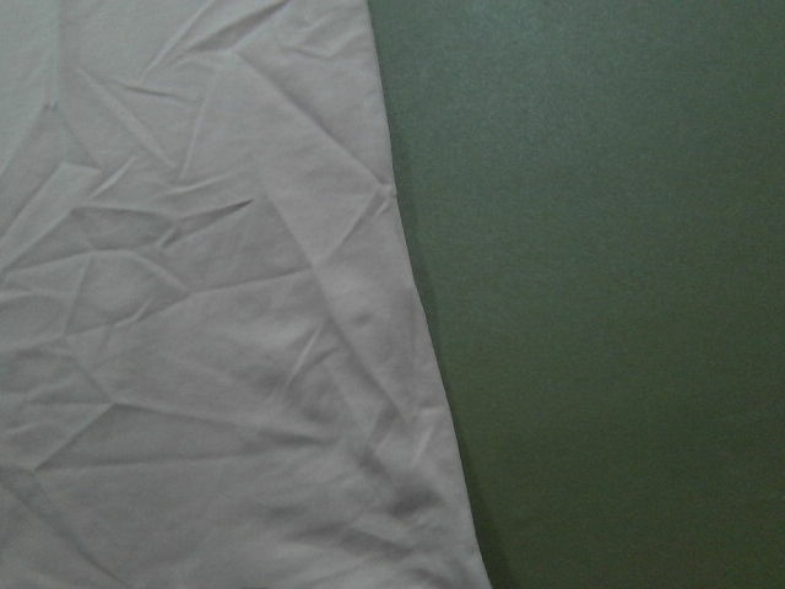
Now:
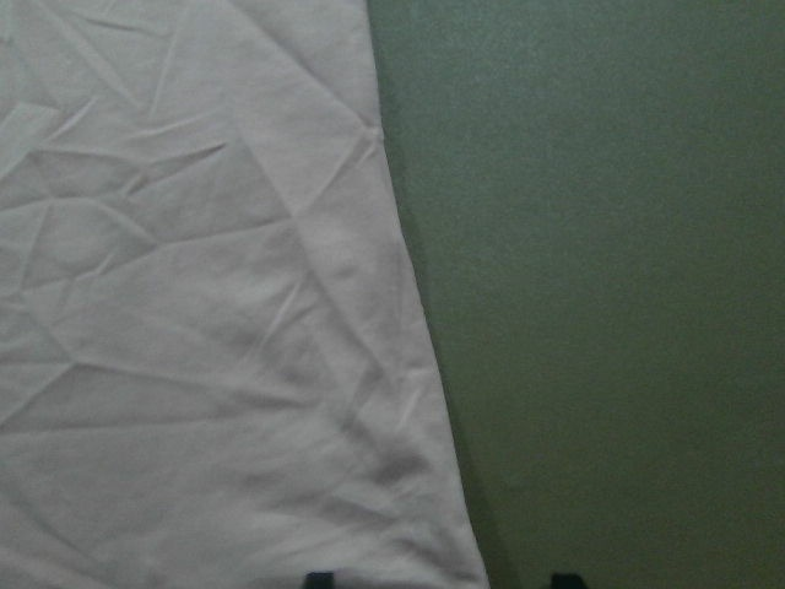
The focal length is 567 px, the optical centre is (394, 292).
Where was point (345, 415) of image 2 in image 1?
[363, 452]
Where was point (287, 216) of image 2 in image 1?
[308, 266]
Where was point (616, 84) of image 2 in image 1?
[611, 140]
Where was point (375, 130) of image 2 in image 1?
[389, 187]
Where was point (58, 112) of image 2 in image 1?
[98, 171]
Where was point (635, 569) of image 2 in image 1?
out of view
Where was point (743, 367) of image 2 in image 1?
[736, 405]
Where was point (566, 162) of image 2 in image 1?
[565, 213]
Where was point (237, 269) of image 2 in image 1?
[262, 315]
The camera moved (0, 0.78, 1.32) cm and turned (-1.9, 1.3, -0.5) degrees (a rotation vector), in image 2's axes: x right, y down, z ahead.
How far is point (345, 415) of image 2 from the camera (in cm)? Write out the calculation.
In image 1: (363, 452)
Lens distortion: small
With the camera's turn undone = (363, 452) rotated by (1.9, -1.3, 0.5) degrees = (349, 432)
Shift in y = 432 - 415 = 17 px
Pixels from centre = 432 - 292 = 140 px
Depth = (focal length × move down - pixels from centre × move ahead) / shift = (567 × 0.78 - 140 × 1.32) / 17 = (442.26 - 184.8) / 17 = 257.46 / 17 = 15.1 cm
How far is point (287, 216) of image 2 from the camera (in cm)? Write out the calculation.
In image 1: (308, 266)
Lens distortion: small
With the camera's turn undone = (308, 266) rotated by (1.9, -1.3, 0.5) degrees = (295, 246)
Shift in y = 246 - 216 = 30 px
Pixels from centre = 246 - 292 = -46 px
Depth = (focal length × move down - pixels from centre × move ahead) / shift = (567 × 0.78 - (-46) × 1.32) / 30 = (442.26 - (-60.72)) / 30 = 502.98 / 30 = 16.8 cm
